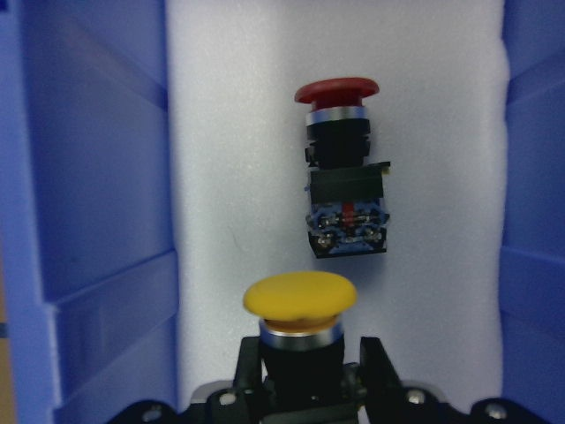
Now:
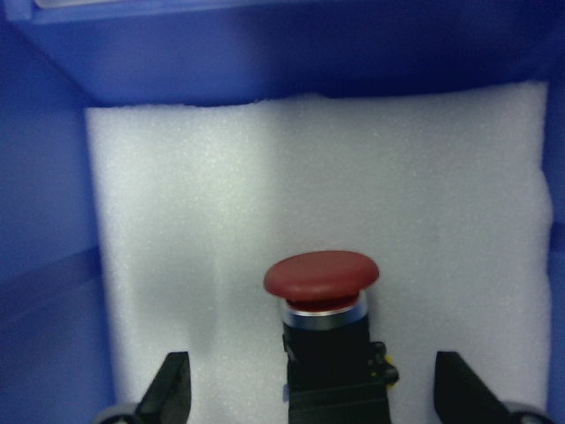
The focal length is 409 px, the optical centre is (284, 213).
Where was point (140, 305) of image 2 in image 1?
[197, 136]
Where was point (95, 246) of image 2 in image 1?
[167, 88]
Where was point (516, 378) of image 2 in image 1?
[481, 202]
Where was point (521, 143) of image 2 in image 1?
[484, 23]
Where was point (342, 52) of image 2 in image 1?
out of view
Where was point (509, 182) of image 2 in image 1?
[475, 51]
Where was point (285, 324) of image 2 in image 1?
[309, 128]
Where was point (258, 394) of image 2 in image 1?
[282, 209]
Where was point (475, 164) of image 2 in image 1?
[450, 38]
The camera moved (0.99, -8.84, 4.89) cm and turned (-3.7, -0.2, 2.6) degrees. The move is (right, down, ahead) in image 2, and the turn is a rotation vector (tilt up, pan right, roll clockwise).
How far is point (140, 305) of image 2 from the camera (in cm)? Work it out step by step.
In image 1: (197, 136)
Lens distortion: small
Corrected for the turn = (197, 136) rotated by (3.7, 0.2, -2.6) degrees = (193, 112)
Shift in y = 112 − 305 = -193 px
Pixels from centre = 112 − 213 = -101 px
Depth = (focal length × move down − pixels from centre × move ahead) / shift = (409 × (-8.84) − (-101) × 4.89) / (-193) = (-3615.56 − (-493.89)) / (-193) = -3121.67 / (-193) = 16.2 cm
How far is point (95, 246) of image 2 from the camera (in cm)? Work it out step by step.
In image 1: (167, 88)
Lens distortion: small
Corrected for the turn = (167, 88) rotated by (3.7, 0.2, -2.6) degrees = (160, 64)
Shift in y = 64 − 246 = -182 px
Pixels from centre = 64 − 213 = -149 px
Depth = (focal length × move down − pixels from centre × move ahead) / shift = (409 × (-8.84) − (-149) × 4.89) / (-182) = (-3615.56 − (-728.61)) / (-182) = -2886.95 / (-182) = 15.9 cm
